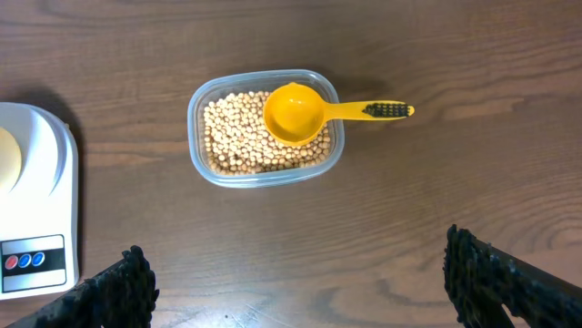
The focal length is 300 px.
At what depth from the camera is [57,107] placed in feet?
1.233

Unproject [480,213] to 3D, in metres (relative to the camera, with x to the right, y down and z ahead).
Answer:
(0.242, 0.064, 0.368)

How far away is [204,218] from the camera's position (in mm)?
354

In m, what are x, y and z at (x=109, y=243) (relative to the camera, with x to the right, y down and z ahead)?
(-0.210, 0.095, 0.344)

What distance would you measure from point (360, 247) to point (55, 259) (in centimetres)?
34.3

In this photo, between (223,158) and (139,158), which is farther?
(139,158)

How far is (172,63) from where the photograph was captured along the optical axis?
1.293 feet

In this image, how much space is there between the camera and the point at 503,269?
0.069 meters

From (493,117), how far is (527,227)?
0.483 ft

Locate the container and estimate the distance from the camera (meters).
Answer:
(194, 128), 0.305 meters

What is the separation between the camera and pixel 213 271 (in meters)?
0.342

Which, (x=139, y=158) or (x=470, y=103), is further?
(x=470, y=103)

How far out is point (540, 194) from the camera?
14.83 inches

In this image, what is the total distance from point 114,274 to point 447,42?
48.6 cm

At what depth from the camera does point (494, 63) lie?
0.417 m

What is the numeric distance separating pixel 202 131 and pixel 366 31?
0.274 metres

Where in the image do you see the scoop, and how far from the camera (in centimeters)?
(293,115), 32.1 centimeters

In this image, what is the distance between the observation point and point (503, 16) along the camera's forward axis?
1.430 ft

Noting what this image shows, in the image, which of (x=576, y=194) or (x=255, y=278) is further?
(x=576, y=194)
